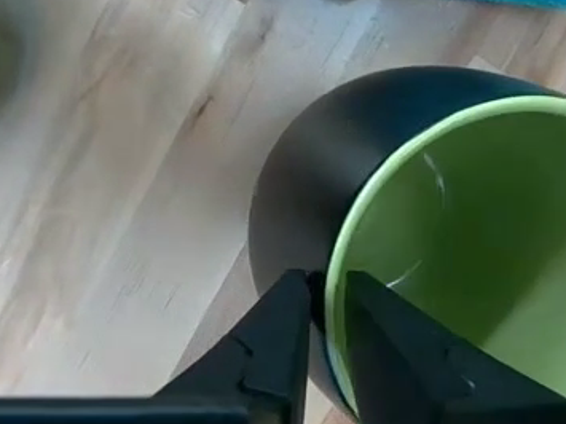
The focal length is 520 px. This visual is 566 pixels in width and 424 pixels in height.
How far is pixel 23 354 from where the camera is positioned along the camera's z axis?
0.21 m

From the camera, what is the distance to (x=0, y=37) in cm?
12.5

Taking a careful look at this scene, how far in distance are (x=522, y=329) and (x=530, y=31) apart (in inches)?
4.98

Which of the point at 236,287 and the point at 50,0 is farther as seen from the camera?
the point at 236,287

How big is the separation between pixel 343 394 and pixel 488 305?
8.5cm

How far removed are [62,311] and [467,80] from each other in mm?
176

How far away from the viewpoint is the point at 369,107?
0.12m

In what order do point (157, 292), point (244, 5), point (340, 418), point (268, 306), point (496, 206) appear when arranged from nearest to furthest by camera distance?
1. point (268, 306)
2. point (496, 206)
3. point (244, 5)
4. point (157, 292)
5. point (340, 418)

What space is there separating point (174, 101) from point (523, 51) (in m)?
0.14

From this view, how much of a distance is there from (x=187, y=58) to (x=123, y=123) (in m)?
0.04

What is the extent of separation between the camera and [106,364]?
21.7 cm

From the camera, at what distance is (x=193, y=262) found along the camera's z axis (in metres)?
0.21

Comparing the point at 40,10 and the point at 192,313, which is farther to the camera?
the point at 192,313

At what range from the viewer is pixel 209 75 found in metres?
0.20

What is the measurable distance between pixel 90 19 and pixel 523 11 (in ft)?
0.56

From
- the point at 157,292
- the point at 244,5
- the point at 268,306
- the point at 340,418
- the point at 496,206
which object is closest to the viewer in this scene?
the point at 268,306

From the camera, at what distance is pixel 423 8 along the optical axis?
0.20 metres

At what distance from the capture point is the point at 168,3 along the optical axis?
190 millimetres

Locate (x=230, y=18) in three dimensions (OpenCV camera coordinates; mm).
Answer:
(-20, -73, 193)

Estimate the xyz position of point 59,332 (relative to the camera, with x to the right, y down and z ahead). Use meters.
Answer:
(-0.091, 0.049, 0.212)

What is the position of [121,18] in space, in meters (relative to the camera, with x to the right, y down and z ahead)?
(-0.059, -0.071, 0.189)

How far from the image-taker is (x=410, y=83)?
123mm

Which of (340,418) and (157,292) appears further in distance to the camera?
(340,418)
